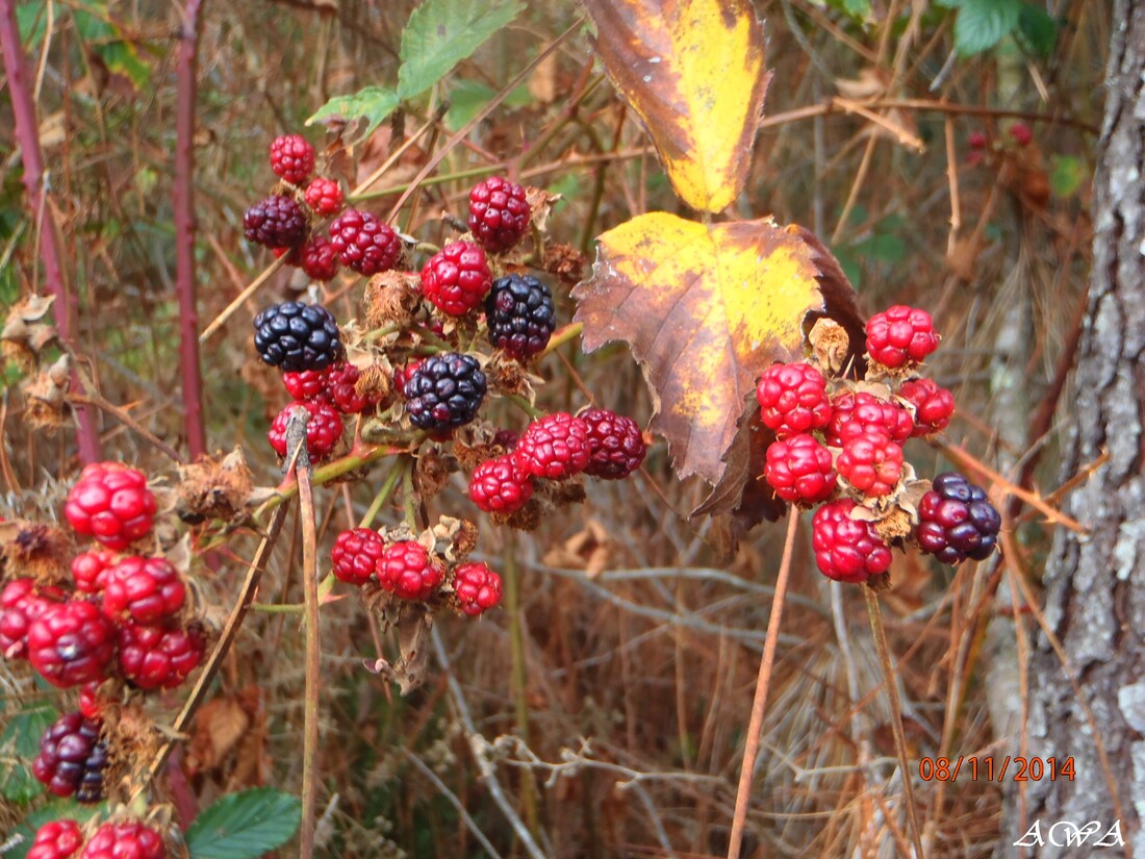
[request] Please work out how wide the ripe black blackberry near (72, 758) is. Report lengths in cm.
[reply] 1.5 centimeters
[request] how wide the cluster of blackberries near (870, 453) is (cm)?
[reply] 4.3 centimeters
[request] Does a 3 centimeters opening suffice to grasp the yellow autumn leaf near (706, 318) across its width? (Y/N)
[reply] N
